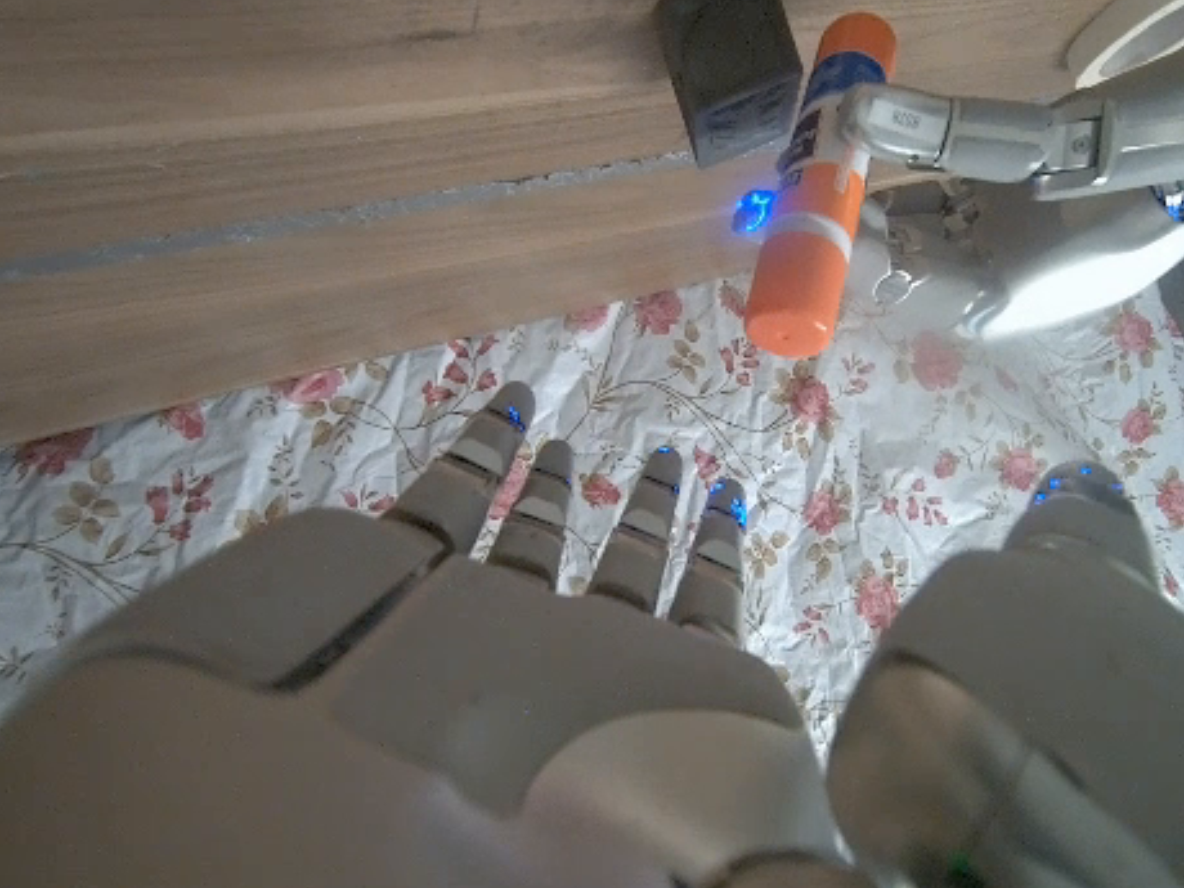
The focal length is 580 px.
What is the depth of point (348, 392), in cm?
56.7
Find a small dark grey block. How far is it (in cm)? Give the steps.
Position in the image: (724, 29)
Edges: (672, 83), (792, 46)
Span in pixels = √((792 - 672)² + (83 - 46)²) = 126 px
Real span ≈ 5.7 cm
Distance = focal length × real span / span in pixels = 580 × 5.7 / 126 = 26.2 cm
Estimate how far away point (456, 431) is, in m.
0.589
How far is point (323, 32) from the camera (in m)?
0.227
